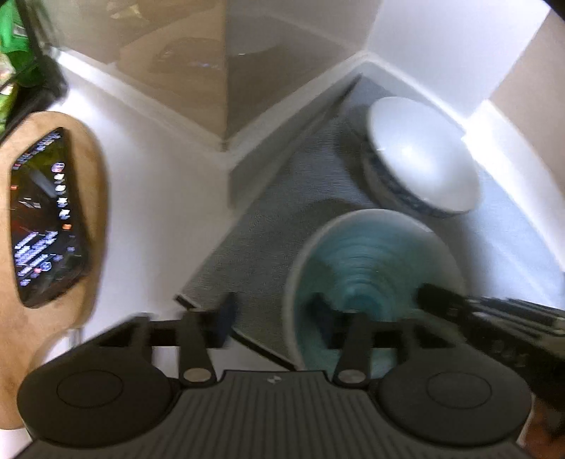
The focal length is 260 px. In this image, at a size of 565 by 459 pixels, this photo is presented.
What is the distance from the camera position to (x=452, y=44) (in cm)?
16.9

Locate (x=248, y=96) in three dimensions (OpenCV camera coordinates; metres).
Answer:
(-0.018, -0.076, 0.131)

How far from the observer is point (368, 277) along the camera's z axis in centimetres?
17.4

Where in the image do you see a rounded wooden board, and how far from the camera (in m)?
(93,162), 0.170 m

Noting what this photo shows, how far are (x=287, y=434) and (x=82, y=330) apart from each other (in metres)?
0.17

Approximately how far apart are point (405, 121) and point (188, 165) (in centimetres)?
19.3

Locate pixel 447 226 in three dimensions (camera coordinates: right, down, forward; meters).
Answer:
(0.149, -0.007, 0.199)

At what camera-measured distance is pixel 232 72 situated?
10.4 cm

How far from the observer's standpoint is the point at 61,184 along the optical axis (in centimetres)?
14.7

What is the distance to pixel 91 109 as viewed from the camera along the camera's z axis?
20.0 centimetres

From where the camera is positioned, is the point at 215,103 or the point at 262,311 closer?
the point at 215,103

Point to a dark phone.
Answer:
[44,219]

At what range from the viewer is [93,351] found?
58mm

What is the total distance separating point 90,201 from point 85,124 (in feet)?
0.38

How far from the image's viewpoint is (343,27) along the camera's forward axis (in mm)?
158

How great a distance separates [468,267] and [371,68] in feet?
0.72

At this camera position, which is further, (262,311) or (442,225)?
(442,225)

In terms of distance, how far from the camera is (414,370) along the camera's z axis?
2.21 inches

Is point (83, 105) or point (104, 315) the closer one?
point (104, 315)
